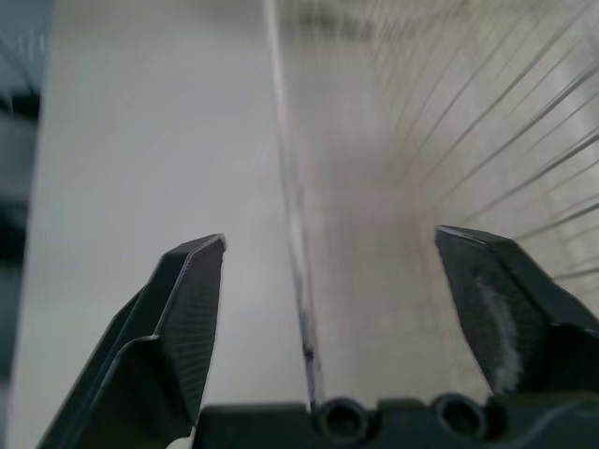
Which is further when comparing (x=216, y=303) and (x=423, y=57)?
(x=423, y=57)

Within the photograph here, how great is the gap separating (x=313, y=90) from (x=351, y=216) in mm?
89

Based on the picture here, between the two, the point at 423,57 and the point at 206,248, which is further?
the point at 423,57

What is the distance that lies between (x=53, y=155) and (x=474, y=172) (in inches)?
10.14

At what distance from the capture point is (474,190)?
0.22 metres

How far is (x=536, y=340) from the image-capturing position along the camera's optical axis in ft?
0.20

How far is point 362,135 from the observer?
23.1 cm

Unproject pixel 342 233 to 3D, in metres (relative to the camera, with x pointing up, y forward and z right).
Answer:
(-0.005, 0.211, 0.026)

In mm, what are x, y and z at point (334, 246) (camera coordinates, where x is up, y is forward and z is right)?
(-13, 209, 22)

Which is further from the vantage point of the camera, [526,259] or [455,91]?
[455,91]

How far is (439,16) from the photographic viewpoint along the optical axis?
0.792ft

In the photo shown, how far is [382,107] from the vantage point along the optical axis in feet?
0.78

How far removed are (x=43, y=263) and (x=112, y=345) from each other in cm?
17.1

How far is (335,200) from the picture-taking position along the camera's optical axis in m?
0.22

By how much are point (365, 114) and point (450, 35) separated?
0.09 m

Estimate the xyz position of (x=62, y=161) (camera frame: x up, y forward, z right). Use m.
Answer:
(0.037, 0.212, -0.138)

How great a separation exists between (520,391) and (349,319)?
0.13m

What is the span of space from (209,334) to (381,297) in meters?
0.14

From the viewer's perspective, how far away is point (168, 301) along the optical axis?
6.6cm

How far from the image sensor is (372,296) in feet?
0.66

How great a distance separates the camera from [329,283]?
0.661 ft
